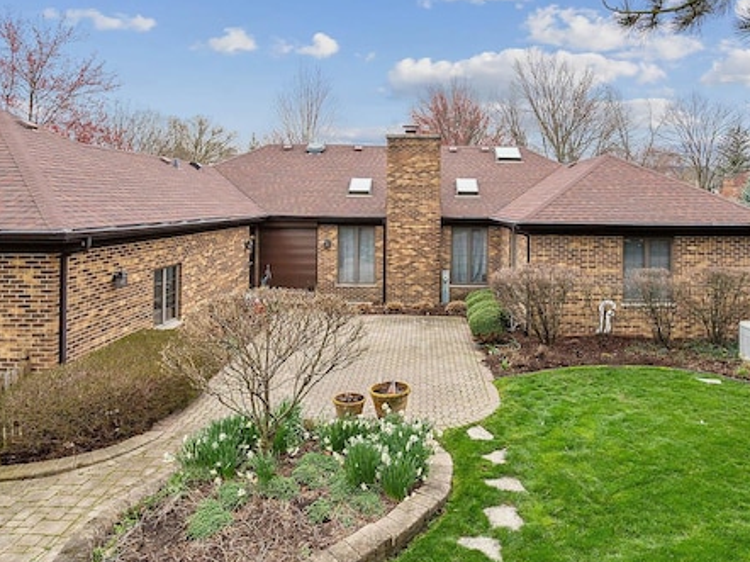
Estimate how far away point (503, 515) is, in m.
5.199
